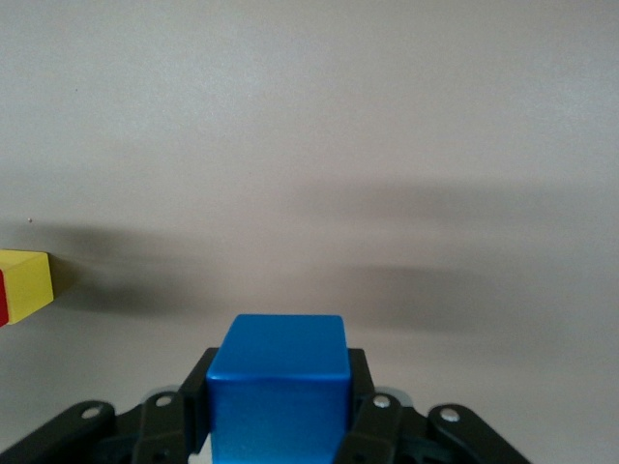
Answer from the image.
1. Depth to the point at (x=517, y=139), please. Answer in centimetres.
roughly 29.7 centimetres
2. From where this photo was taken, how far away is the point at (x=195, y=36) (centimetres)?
roughly 29.0 centimetres
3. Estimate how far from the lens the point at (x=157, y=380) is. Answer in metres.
roughly 0.375 metres
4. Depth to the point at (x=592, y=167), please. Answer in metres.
roughly 0.299 metres
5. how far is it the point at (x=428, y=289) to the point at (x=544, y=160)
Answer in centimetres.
roughly 14.1 centimetres
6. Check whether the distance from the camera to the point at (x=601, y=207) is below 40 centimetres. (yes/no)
yes
